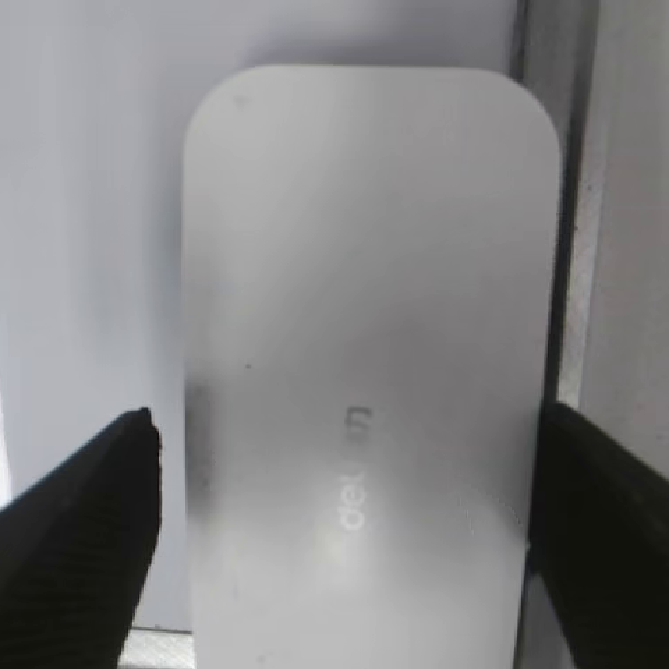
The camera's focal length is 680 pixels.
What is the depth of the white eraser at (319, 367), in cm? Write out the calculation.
Real size ≈ 5.9 cm
Edges: (186, 367), (542, 367)
Apparent size = 542 - 186 = 356 px
Depth = focal length · real size / apparent size = 680 · 5.9 / 356 = 11.3 cm
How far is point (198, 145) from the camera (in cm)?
11.0
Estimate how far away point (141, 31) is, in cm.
14.0
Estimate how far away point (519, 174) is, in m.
0.107
